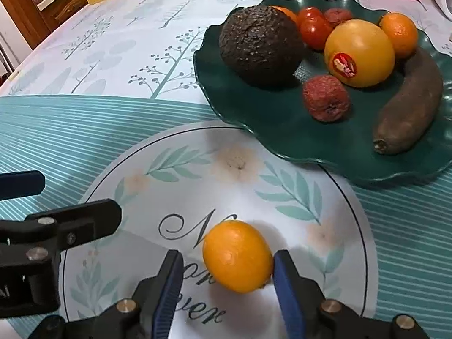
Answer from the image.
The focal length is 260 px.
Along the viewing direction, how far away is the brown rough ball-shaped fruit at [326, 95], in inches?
Depth: 5.7 in.
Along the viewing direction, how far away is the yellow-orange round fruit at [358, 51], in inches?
Depth: 5.6 in.
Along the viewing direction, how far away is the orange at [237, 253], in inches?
Depth: 4.4 in.
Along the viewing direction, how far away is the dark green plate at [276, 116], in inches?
Depth: 6.7 in.
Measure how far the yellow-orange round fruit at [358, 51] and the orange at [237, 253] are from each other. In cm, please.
About 15.1 cm, straight-line.
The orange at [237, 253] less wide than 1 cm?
no
